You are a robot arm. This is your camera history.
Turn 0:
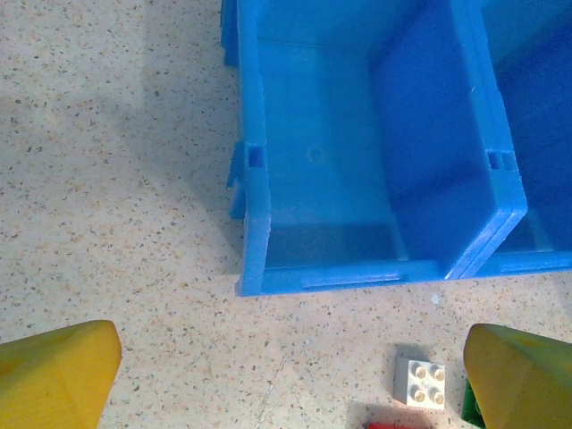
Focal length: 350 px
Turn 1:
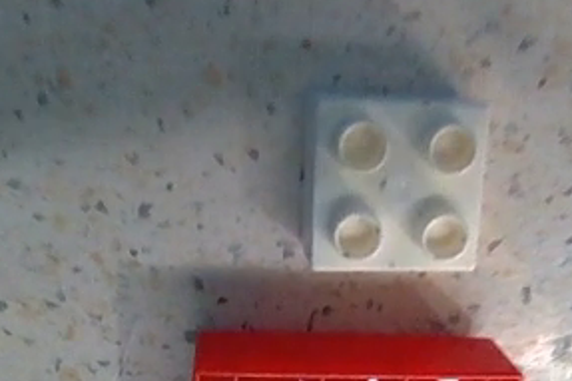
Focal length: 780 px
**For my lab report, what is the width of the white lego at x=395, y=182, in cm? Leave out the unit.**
3.3

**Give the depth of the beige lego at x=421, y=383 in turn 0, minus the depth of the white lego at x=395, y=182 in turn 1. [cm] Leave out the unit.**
11.7

